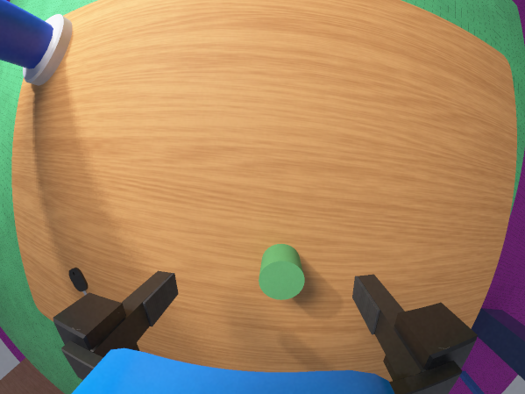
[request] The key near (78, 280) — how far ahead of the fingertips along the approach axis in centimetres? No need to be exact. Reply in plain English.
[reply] Roughly 5 centimeters ahead of the tips.
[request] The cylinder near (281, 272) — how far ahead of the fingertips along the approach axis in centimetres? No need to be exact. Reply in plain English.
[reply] Roughly 3 centimeters ahead of the tips.
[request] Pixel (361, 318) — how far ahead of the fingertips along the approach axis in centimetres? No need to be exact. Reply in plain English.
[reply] Roughly 6 centimeters ahead of the tips.
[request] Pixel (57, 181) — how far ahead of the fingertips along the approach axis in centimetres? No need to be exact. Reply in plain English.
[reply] Roughly 6 centimeters ahead of the tips.
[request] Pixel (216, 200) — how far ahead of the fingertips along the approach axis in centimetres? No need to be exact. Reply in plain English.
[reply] Roughly 6 centimeters ahead of the tips.
